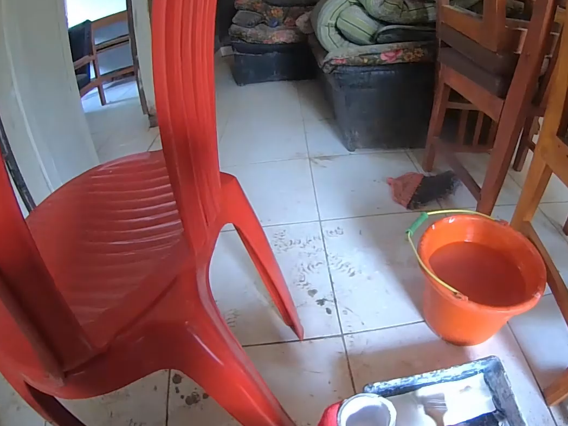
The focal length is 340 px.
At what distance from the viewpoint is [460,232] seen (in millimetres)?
622

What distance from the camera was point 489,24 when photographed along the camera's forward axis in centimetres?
56.1

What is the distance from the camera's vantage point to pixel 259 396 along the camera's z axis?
359 millimetres

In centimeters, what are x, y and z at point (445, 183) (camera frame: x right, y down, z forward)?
(54.9, -11.1, 105.6)

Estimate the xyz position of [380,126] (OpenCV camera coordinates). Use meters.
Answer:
(0.353, -0.334, 1.211)

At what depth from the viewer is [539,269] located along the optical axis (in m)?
0.526

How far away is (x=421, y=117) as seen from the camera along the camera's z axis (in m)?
1.153

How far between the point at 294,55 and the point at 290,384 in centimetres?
205.9

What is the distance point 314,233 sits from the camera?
958 mm

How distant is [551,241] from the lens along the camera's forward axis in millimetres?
838

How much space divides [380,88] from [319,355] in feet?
2.998

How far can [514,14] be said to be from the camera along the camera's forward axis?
900 mm

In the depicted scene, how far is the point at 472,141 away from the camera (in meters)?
1.224

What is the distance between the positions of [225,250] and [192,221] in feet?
2.112

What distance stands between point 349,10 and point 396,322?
1.113 meters

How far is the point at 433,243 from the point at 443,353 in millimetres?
248

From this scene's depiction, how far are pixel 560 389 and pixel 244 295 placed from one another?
2.436 ft

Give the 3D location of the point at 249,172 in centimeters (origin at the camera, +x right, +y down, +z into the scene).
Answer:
(-13.6, -15.5, 128.2)
